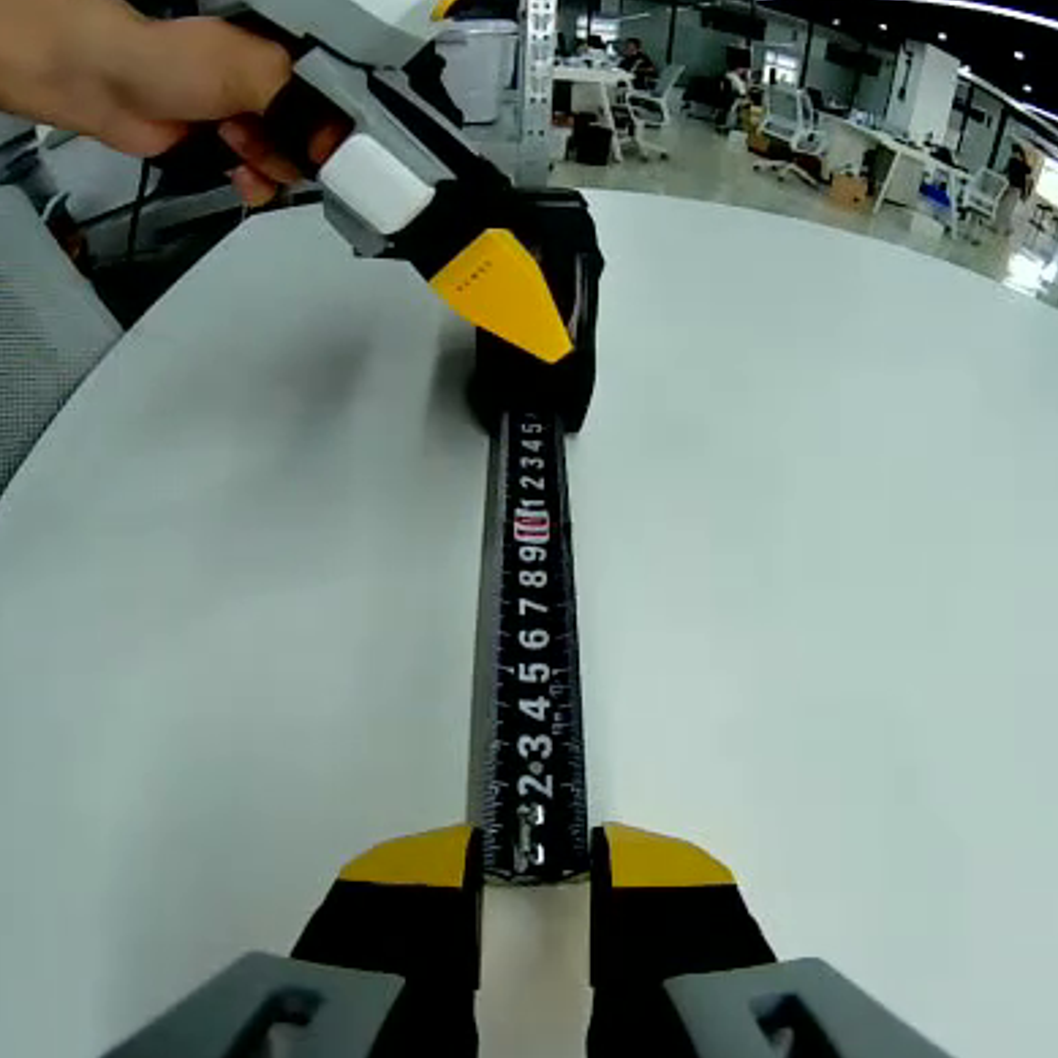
| distance camera to the tape measure at (531, 811) | 111 millimetres |
| width of the tape measure at (531, 811) | 23 millimetres |
